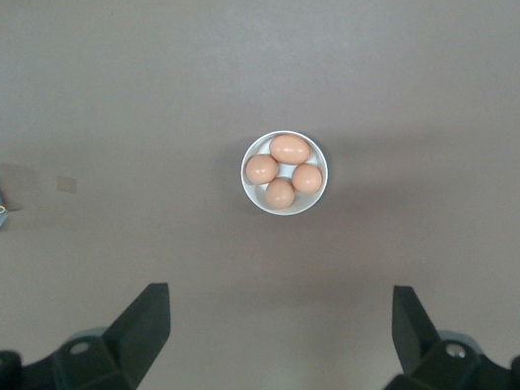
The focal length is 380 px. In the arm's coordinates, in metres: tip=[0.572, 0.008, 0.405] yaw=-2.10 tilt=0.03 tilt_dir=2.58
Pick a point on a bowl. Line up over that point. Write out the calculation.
Bowl: at (303, 202)
Where the gripper would land: (299, 158)
Offset right in the image: about 0.005 m
Offset up in the image: about -0.064 m
Image right, in the arm's axes = (cos(yaw), sin(yaw)) = (cos(-2.10), sin(-2.10)) = (-0.505, -0.863)
Image up, in the arm's axes = (-sin(yaw), cos(yaw)) = (0.863, -0.505)
Move = offset right * image right + offset up * image up = 0.005 * (-0.505, -0.863) + (-0.064) * (0.863, -0.505) = (-0.058, 0.028) m
New position = tip + move = (0.572, 0.008) + (-0.058, 0.028) = (0.514, 0.036) m
Length of the move = sqrt((-0.058)^2 + 0.028^2) = 0.064 m
Lined up before moving (within 0.02 m)? 0.064 >= 0.02, so no
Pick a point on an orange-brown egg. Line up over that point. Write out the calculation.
Orange-brown egg: at (305, 177)
Where the gripper would land: (299, 158)
Offset right in the image: about 0.008 m
Offset up in the image: about -0.026 m
Image right, in the arm's axes = (cos(yaw), sin(yaw)) = (cos(-2.10), sin(-2.10)) = (-0.505, -0.863)
Image up, in the arm's axes = (-sin(yaw), cos(yaw)) = (0.863, -0.505)
Move = offset right * image right + offset up * image up = 0.008 * (-0.505, -0.863) + (-0.026) * (0.863, -0.505) = (-0.026, 0.006) m
New position = tip + move = (0.572, 0.008) + (-0.026, 0.006) = (0.546, 0.014) m
Length of the move = sqrt((-0.026)^2 + 0.006^2) = 0.027 m
Lined up before moving (within 0.02 m)? 0.027 >= 0.02, so no
